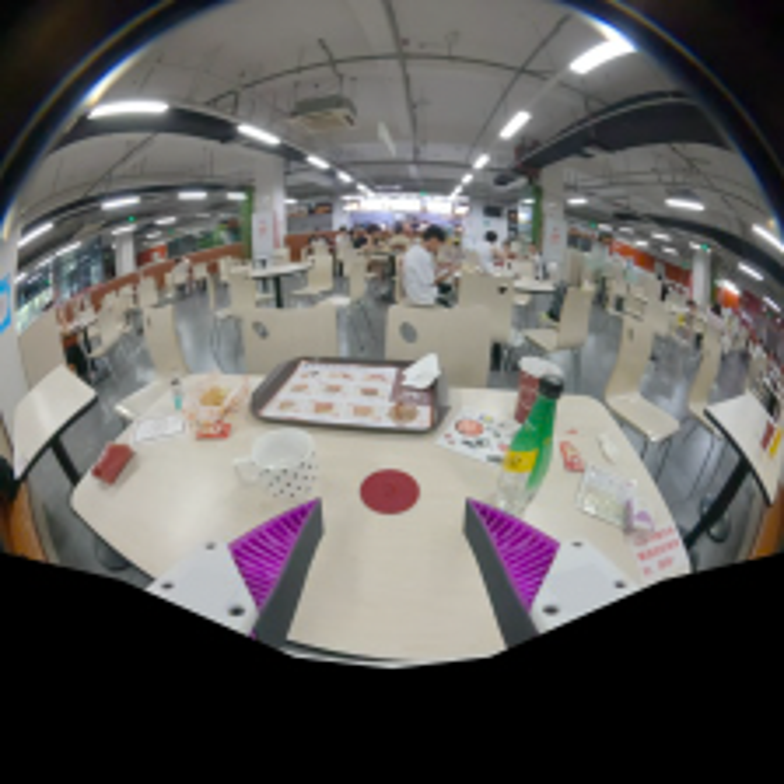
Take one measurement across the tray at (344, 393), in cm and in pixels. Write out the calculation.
True size ≈ 40.5 cm
Opposite edges: (257, 389), (439, 399)
Apparent size = √((439 - 257)² + (399 - 389)²) = 182 px
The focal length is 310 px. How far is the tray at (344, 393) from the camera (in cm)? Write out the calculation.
Distance = focal length × true size / apparent size = 310 × 40.5 / 182 = 69.0 cm
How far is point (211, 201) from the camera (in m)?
5.43
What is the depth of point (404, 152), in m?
4.99
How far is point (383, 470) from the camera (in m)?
0.47
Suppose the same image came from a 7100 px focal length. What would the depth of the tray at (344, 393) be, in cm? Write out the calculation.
Distance = focal length × true size / apparent size = 7100 × 40.5 / 182 = 1579.9 cm
